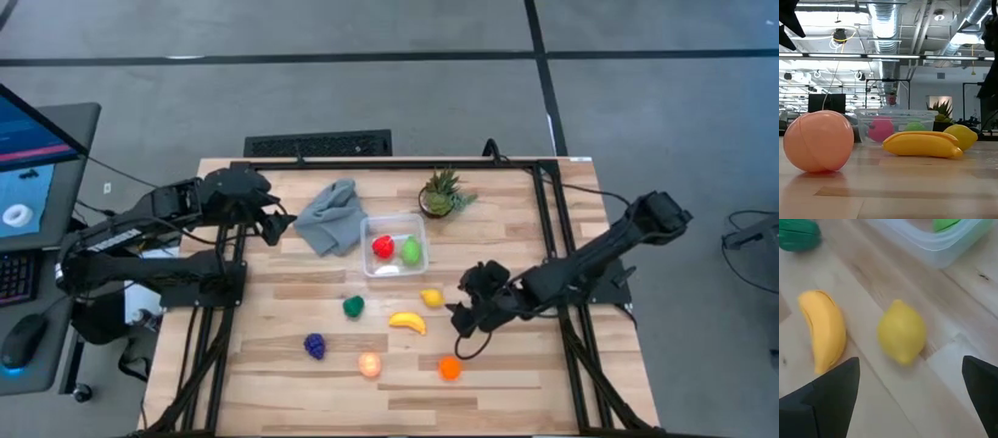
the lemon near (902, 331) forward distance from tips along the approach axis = 53 millimeters
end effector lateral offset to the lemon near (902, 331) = Left: 3 millimeters
